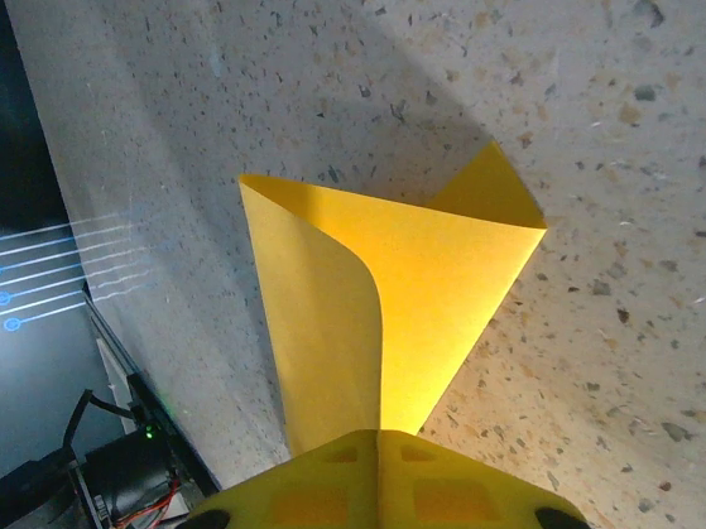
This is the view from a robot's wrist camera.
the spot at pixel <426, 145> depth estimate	4.2 inches.
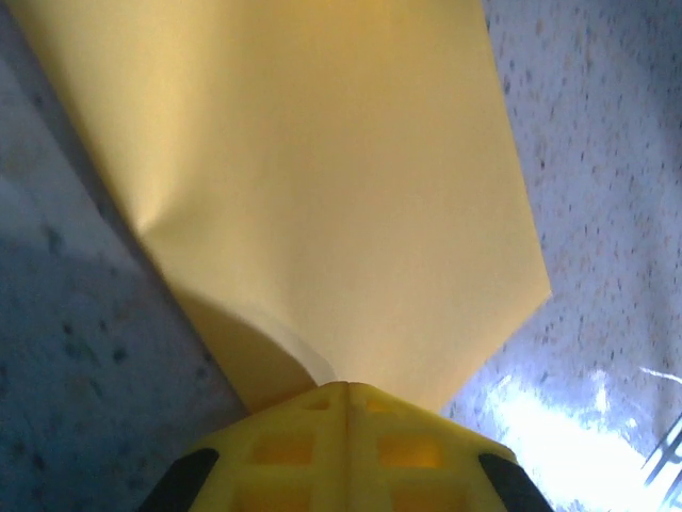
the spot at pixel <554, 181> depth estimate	5.0 inches.
